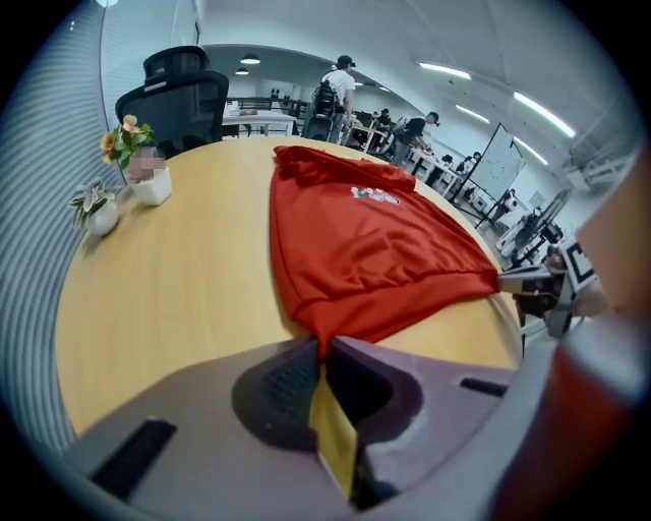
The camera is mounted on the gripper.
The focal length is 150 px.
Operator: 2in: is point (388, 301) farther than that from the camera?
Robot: yes
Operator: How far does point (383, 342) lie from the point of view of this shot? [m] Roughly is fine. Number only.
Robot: 0.13
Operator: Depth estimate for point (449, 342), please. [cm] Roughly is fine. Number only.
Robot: 13
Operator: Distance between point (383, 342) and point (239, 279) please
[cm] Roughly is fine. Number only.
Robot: 15
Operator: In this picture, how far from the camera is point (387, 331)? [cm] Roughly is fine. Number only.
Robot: 13
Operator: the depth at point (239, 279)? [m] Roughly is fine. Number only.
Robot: 0.13
